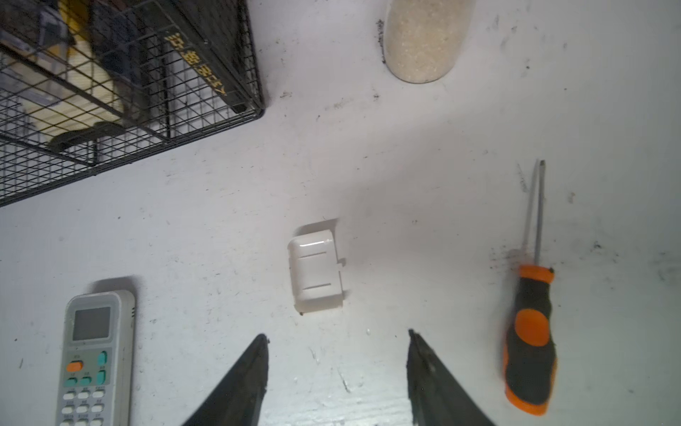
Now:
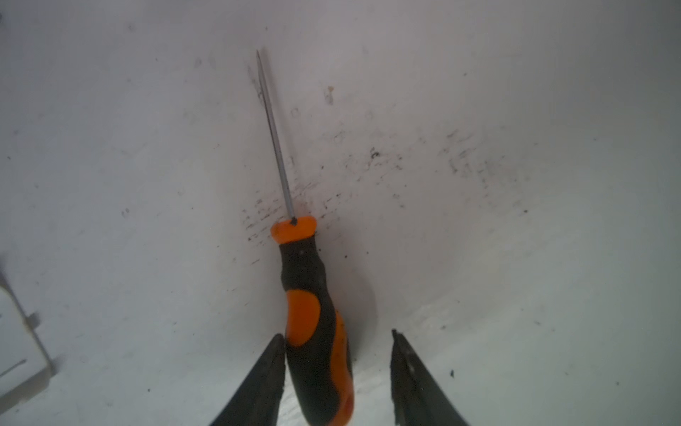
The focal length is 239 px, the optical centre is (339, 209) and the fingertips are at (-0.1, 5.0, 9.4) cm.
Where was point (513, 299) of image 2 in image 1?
out of view
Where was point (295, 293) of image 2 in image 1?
[533, 312]
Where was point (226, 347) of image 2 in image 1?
[456, 330]
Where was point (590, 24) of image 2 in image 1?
out of view
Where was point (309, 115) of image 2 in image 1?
[553, 205]
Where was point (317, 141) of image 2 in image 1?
[555, 223]
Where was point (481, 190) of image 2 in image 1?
out of view
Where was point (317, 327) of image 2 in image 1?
[547, 341]
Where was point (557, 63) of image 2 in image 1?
out of view
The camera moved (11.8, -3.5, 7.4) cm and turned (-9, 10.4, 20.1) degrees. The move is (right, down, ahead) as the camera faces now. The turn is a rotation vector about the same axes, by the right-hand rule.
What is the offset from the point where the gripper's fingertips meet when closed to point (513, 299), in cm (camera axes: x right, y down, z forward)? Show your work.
Match in image 1: out of view, so can't triangulate
Estimated depth ≈ 11.1 cm
Right of the camera ≈ 8.1 cm
Down from the camera ≈ 3.9 cm
From the fingertips = (right, down, depth) - fingertips = (8.1, 3.9, 11.1) - (-0.1, 5.0, 9.4) = (8.2, -1.1, 1.7) cm
Between the fingers? no
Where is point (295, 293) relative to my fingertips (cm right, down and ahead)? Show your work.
Match in image 1: (533, 312)
Lens distortion: small
Corrected for the turn = (533, 312) rotated by (9, -10.4, -20.1) degrees = (479, 207)
Shift in x = 479 - 295 = 184 px
Pixels from centre = 479 - 339 = 140 px
Depth = (focal length · move right - pixels from centre · move ahead) / shift = (239 · 11.8 - 140 · 7.4) / 184 = (2820.2 - 1036) / 184 = 1784.2 / 184 = 9.7 cm
Right of the camera ≈ -1.8 cm
Down from the camera ≈ 3.2 cm
From the fingertips = (right, down, depth) - fingertips = (-1.8, 3.2, 9.7) - (-0.1, 5.0, 9.4) = (-1.7, -1.8, 0.3) cm
Between the fingers? maybe
